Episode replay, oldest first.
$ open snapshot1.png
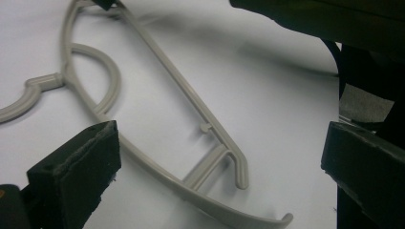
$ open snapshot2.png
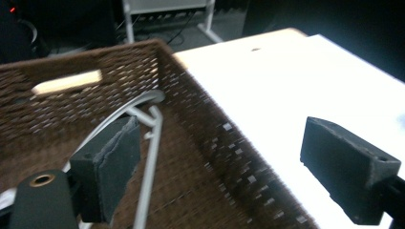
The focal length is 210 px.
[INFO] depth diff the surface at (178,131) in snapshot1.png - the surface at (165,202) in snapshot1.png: 4.5 cm.
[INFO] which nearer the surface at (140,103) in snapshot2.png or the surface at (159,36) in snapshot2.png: The surface at (140,103) in snapshot2.png.
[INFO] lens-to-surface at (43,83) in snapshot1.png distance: 20.8 cm.
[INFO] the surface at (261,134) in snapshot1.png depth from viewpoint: 21.8 cm.
